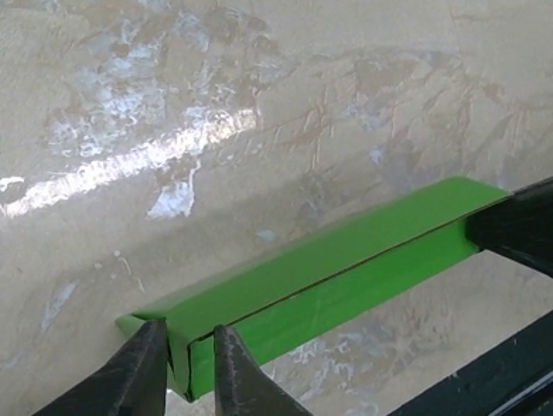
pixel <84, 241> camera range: 232 mm
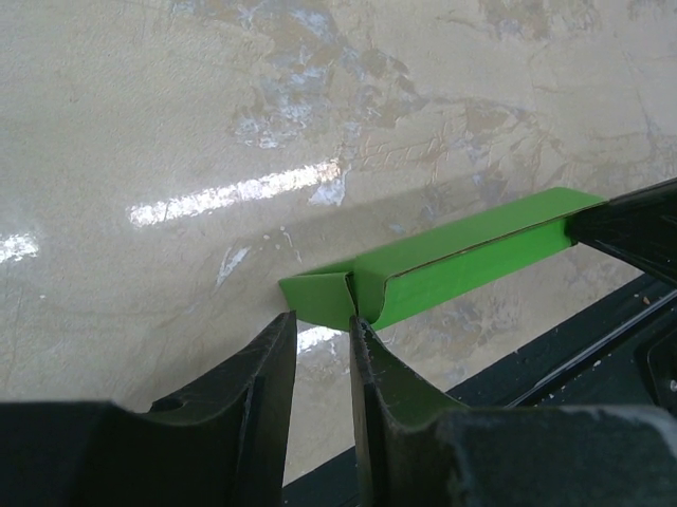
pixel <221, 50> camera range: 216 mm
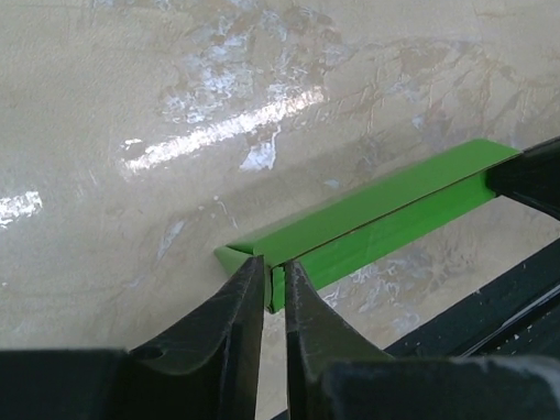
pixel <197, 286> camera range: 241 mm
